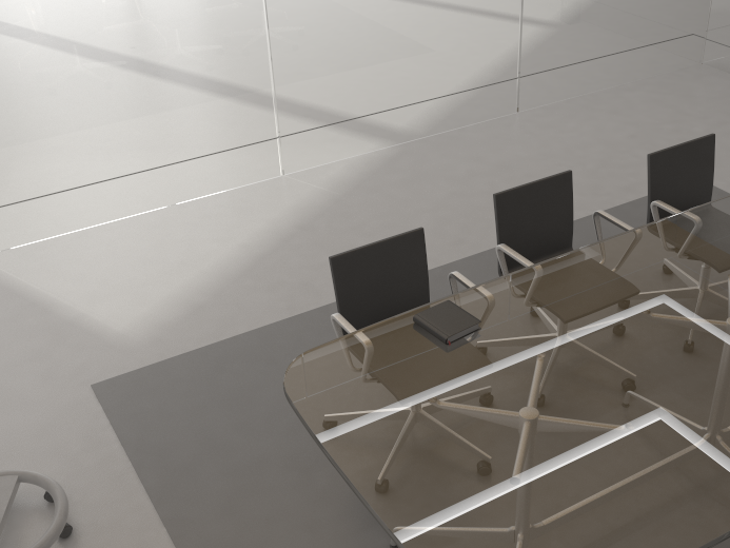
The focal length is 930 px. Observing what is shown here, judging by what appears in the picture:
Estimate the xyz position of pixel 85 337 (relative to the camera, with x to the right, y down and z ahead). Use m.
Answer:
(-1.36, 0.31, 4.60)

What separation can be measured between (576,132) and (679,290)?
10.7ft

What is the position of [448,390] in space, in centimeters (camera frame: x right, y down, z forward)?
(27, 37, 296)

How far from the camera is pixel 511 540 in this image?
241 centimetres

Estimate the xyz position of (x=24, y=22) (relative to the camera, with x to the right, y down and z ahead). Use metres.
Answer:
(-1.74, -1.29, 4.91)

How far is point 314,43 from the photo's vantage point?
5.76m

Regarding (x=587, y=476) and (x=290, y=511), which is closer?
(x=587, y=476)

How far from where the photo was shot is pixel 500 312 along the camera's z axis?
10.9 feet

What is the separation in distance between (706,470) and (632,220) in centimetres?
293

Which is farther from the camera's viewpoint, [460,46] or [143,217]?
[460,46]

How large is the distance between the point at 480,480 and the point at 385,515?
30cm

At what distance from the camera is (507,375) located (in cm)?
301

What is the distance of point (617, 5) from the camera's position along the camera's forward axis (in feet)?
22.4

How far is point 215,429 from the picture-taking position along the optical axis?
13.0 ft

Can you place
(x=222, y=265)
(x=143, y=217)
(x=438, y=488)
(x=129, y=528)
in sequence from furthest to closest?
1. (x=143, y=217)
2. (x=222, y=265)
3. (x=129, y=528)
4. (x=438, y=488)

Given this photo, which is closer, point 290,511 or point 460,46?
point 290,511

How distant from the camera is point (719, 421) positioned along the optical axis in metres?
2.76

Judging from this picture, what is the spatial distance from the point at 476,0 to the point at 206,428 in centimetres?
361

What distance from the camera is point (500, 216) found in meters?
3.97

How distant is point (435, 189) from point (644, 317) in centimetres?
270

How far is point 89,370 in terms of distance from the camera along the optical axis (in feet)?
14.3

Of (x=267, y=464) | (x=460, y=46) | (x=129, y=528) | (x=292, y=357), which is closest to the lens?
(x=129, y=528)

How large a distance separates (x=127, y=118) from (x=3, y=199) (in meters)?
0.81
